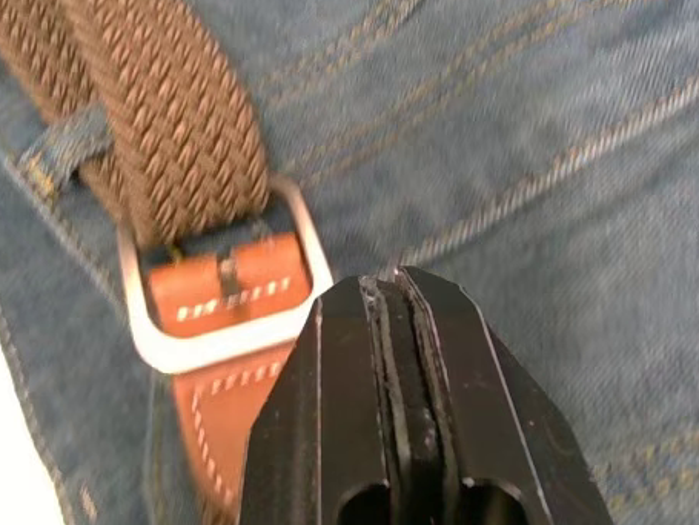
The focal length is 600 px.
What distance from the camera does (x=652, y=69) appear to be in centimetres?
12.5

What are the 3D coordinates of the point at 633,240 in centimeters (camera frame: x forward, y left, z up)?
(11.3, -5.4, 0.4)

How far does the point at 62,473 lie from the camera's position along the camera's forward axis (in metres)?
0.111

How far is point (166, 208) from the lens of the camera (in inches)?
4.51

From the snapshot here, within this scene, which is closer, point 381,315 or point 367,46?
point 381,315

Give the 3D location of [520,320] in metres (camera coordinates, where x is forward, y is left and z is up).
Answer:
(0.114, -0.032, -0.011)

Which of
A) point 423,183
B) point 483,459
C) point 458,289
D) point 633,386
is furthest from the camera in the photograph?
point 423,183

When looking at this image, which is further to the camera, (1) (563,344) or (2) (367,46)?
(2) (367,46)

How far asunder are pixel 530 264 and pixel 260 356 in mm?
54

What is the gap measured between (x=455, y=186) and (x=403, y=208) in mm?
12

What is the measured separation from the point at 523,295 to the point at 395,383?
0.186ft

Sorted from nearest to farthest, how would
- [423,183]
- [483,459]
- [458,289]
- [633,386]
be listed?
1. [483,459]
2. [458,289]
3. [633,386]
4. [423,183]

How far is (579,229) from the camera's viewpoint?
116mm

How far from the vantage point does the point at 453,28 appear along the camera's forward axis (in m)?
0.142

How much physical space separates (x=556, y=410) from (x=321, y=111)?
0.319ft

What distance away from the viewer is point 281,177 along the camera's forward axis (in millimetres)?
132

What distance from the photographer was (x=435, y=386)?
0.066 m

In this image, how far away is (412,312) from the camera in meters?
0.077

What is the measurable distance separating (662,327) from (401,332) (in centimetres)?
5.9

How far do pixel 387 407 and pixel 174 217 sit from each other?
0.068 metres

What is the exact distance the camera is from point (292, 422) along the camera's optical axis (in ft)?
0.204

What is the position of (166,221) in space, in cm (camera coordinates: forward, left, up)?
(11.4, 3.5, 0.8)
